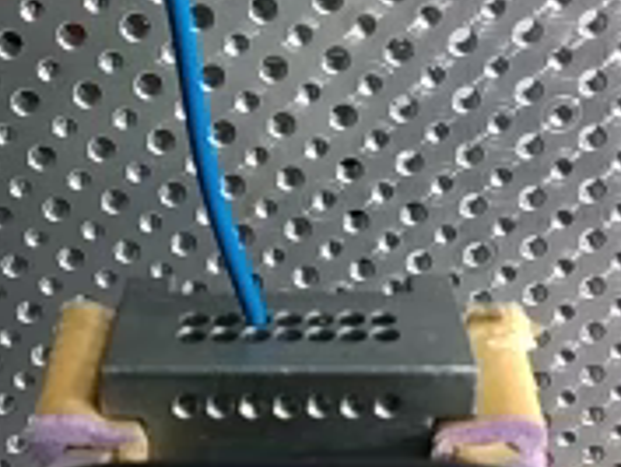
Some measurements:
Taking depth into account, the surface at 8,166 and the surface at 450,180 are 147 millimetres apart.
The surface at 485,12 sits 327 millimetres from the camera.
The direct distance between the surface at 433,128 and the surface at 314,265 works out to 64 millimetres.
The image puts the surface at 506,33 at a depth of 329 millimetres.
The z-distance from the camera to the surface at 478,79 is 336 millimetres.
From where the picture was taken, the surface at 314,265 is about 371 millimetres away.
From where the picture was taken, the surface at 450,180 is about 357 millimetres away.
From the lens, the surface at 433,128 is about 350 millimetres away.
